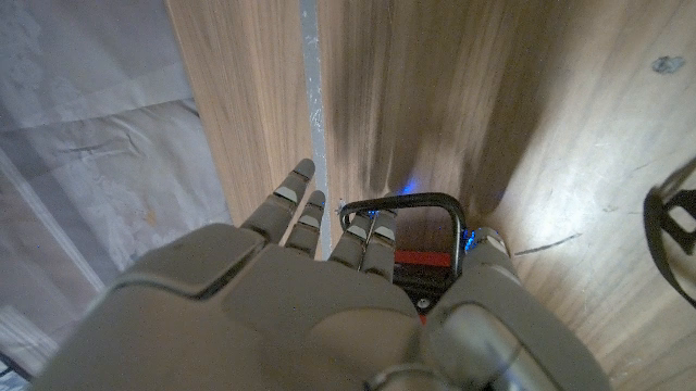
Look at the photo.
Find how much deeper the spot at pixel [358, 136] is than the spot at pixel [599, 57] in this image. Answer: Roughly 10.2 centimeters.
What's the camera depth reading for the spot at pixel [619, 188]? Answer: Roughly 12.3 centimeters.
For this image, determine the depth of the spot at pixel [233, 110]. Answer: Roughly 31.6 centimeters.
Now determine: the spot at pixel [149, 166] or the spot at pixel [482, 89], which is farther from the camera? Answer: The spot at pixel [149, 166].
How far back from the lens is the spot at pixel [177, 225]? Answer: Roughly 41.5 centimeters.
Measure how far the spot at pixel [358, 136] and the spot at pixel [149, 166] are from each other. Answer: Roughly 33.6 centimeters.
